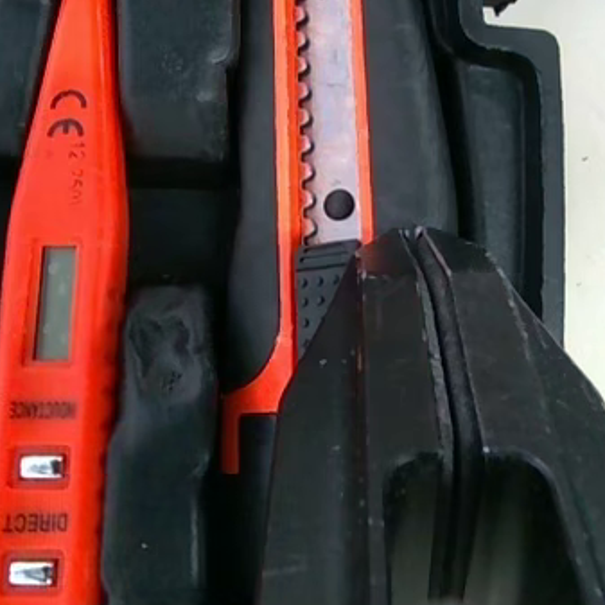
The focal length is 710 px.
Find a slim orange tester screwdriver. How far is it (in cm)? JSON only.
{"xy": [51, 324], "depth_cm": 10.1}
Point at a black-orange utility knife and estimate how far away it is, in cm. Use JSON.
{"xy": [331, 17], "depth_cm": 12.3}
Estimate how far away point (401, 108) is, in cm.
11.5
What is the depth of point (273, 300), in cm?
11.2
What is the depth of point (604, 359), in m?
0.141
